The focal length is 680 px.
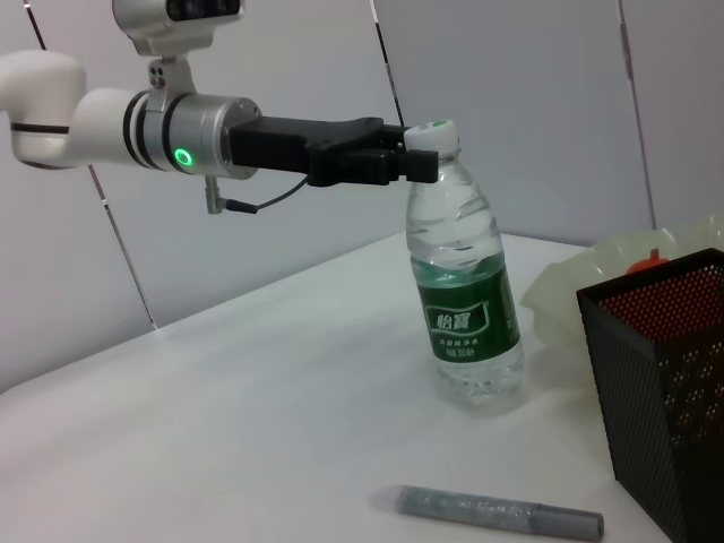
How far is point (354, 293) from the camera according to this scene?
786 mm

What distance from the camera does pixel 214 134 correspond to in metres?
0.460

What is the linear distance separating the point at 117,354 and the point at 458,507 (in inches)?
21.77

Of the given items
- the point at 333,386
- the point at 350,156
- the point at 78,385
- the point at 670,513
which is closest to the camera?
the point at 670,513

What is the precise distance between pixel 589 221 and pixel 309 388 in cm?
34.2

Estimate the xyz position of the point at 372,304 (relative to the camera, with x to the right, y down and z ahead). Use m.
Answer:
(0.003, 0.034, 0.733)

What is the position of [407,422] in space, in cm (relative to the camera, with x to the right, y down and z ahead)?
(2.7, 10.6, 48.6)

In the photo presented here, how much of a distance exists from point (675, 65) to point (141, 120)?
41.4cm

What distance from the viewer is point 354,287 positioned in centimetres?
80.4

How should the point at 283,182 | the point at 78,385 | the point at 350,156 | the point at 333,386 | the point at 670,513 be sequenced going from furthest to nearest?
the point at 283,182 > the point at 78,385 > the point at 333,386 > the point at 350,156 > the point at 670,513

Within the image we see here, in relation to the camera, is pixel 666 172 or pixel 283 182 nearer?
pixel 666 172

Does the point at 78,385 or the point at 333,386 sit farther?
the point at 78,385

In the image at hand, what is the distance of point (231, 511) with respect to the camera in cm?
44.1

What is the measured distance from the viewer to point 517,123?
75.2 centimetres

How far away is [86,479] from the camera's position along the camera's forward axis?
53.6 centimetres

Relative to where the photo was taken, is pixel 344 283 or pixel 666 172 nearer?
pixel 666 172

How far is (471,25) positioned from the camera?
756mm

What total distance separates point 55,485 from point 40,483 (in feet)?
0.063

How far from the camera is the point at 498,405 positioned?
468 mm

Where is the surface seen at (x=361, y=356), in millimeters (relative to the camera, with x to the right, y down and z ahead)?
(-7, 75, 614)

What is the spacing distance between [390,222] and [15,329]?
1.636 feet

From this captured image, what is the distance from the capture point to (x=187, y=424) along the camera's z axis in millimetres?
579

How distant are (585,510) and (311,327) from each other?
406mm
